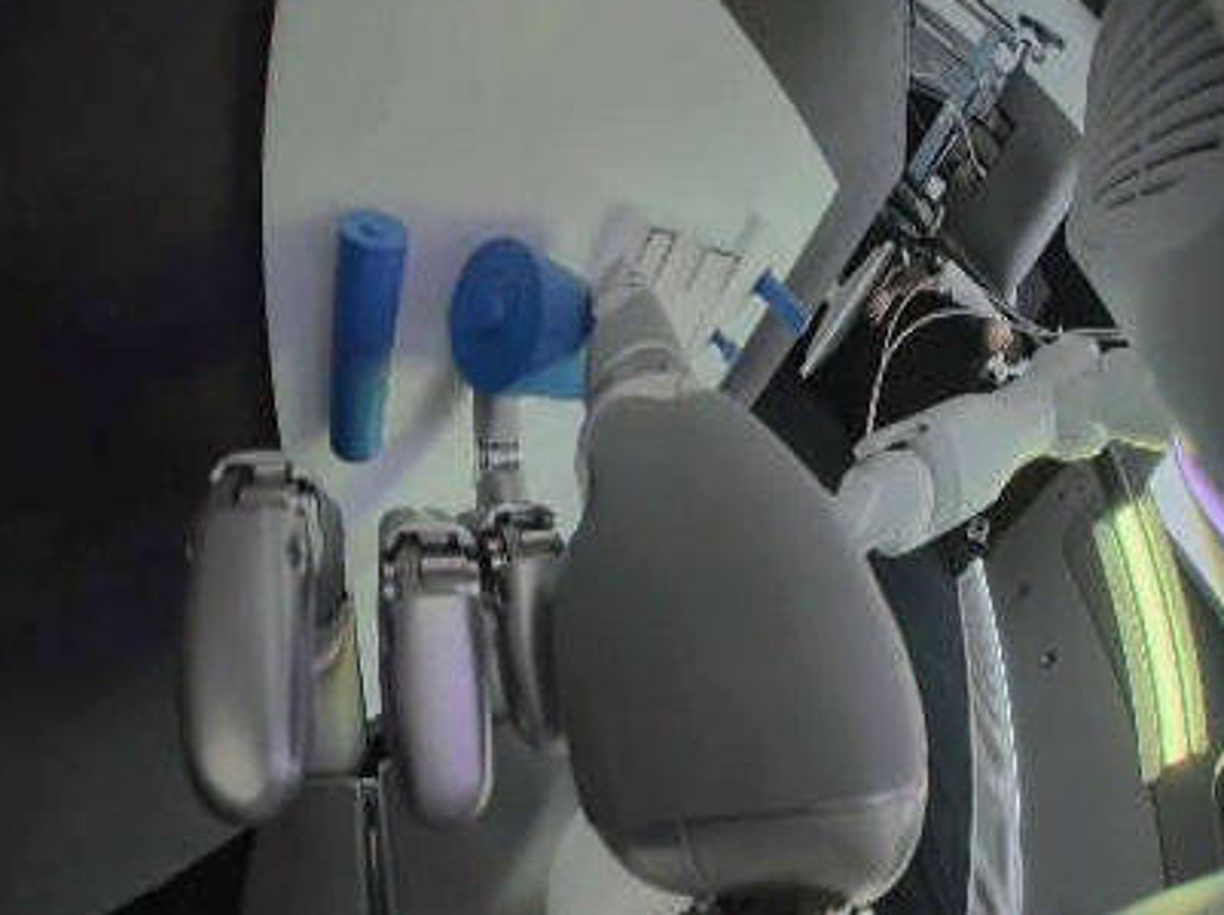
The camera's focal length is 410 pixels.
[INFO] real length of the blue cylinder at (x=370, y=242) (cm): 5
